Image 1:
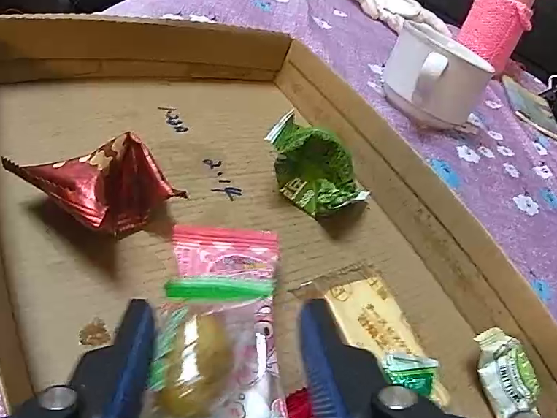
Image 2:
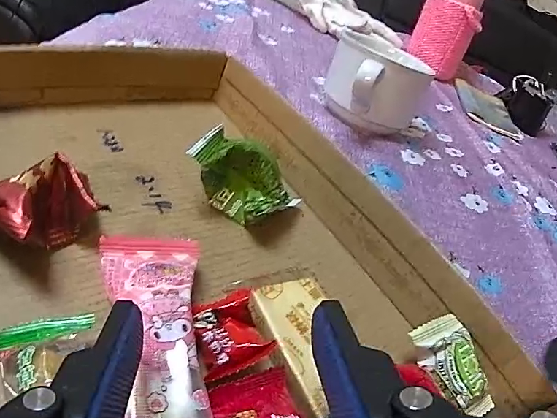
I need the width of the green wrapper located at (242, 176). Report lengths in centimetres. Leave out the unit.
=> 4.0
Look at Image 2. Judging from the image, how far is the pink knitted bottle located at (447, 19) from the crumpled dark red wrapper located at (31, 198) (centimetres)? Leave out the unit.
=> 54.9
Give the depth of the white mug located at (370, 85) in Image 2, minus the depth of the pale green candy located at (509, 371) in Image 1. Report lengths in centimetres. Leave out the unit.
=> 14.3
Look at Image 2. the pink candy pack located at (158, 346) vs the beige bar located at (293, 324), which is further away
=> beige bar
